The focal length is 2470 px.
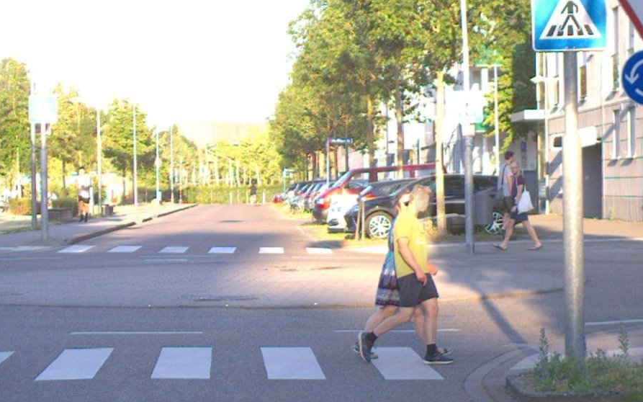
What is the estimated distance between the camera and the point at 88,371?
2182cm

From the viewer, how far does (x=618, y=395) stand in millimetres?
17628

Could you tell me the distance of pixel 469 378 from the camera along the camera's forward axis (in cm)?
2143

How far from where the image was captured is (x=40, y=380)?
21061 millimetres

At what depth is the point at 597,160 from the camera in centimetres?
7782

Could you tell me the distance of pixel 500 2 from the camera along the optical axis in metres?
55.2

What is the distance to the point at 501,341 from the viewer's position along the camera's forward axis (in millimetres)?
26117
